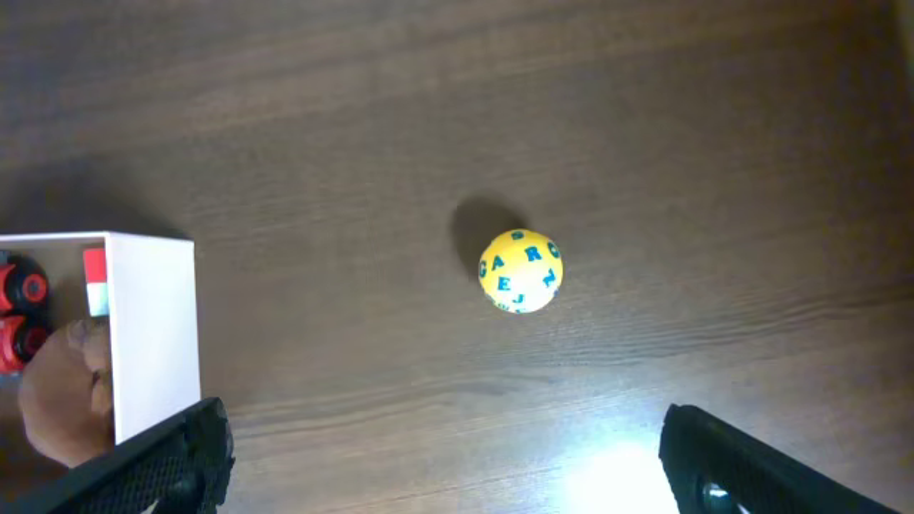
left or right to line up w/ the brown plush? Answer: left
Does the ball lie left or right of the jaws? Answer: right
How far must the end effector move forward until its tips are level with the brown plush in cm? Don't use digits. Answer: eighteen centimetres
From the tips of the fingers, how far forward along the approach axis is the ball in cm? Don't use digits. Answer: twenty-four centimetres
